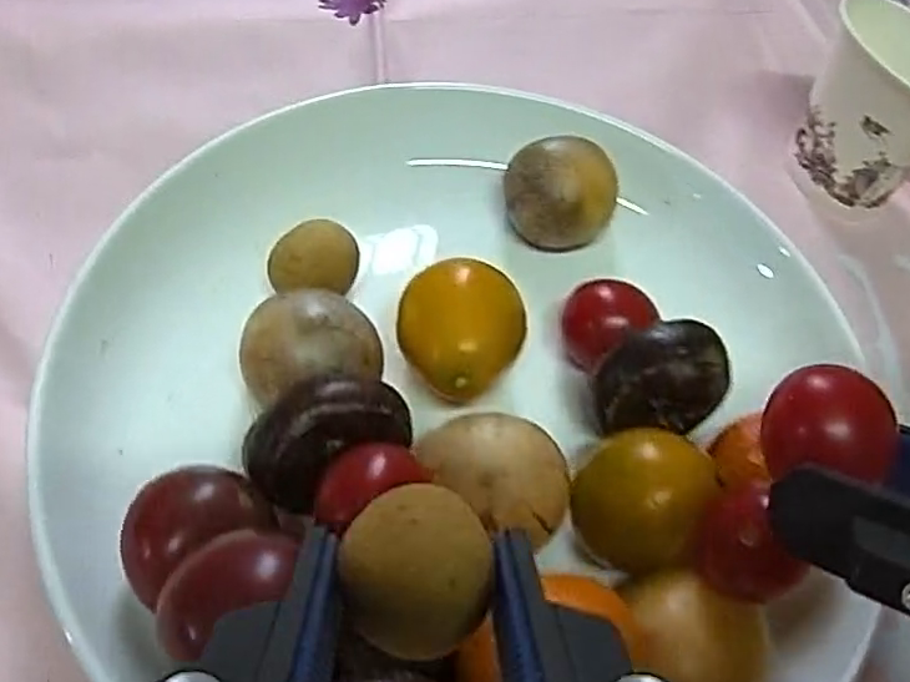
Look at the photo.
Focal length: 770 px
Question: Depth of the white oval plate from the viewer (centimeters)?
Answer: 21.8 cm

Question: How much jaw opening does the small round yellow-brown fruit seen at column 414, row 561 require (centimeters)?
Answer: 2.6 cm

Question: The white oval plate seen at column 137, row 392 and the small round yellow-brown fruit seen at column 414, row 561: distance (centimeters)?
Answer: 13.7 cm

